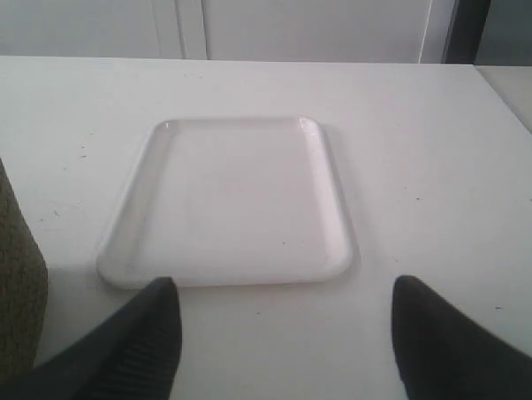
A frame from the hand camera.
aligned with the tray at [231, 202] within 49 millimeters?
No
how far in front of the tool tip is the tray at [231, 202], along the approach
Use mm.
270
